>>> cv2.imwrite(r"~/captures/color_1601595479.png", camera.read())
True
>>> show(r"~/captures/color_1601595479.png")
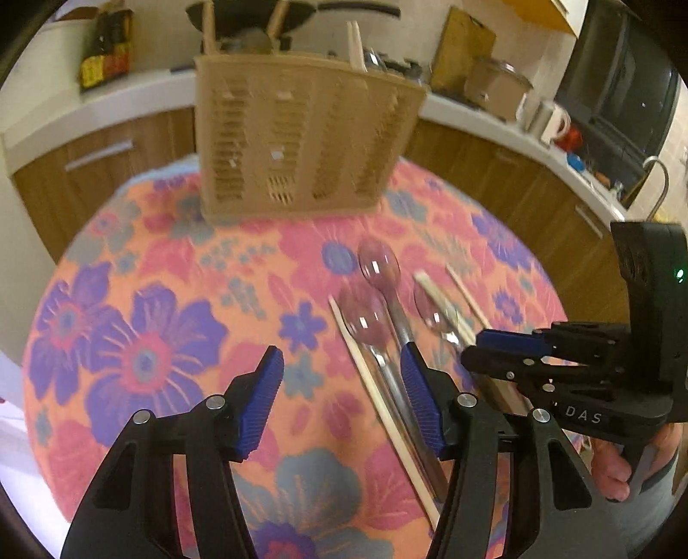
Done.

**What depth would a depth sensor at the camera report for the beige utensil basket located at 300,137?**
0.180 metres.

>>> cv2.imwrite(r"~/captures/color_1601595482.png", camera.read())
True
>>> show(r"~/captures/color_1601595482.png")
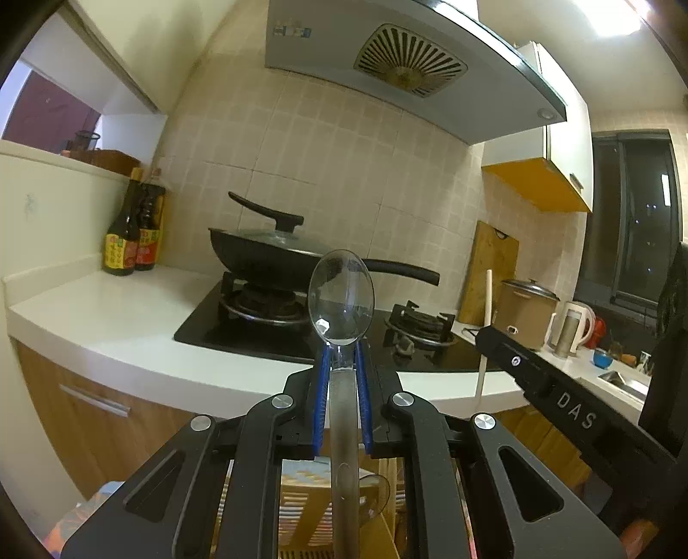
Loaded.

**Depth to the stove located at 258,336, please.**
0.435 metres.

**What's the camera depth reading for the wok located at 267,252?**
0.441 metres.

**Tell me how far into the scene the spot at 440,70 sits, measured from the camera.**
0.563 metres.

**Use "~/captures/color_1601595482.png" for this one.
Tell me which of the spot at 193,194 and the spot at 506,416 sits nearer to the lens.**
The spot at 506,416.

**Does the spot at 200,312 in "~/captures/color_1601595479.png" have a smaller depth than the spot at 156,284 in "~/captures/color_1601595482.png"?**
Yes.

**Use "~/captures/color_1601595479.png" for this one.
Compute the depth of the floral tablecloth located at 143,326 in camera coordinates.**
0.144 metres.

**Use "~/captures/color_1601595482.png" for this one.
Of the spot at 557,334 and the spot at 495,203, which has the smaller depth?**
The spot at 557,334.

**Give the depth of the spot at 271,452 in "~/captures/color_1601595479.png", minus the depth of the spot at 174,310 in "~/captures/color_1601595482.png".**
-0.304 metres.

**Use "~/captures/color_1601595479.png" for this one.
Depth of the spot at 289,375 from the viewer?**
0.156 metres.

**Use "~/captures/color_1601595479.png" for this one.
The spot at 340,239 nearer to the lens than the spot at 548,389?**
No.

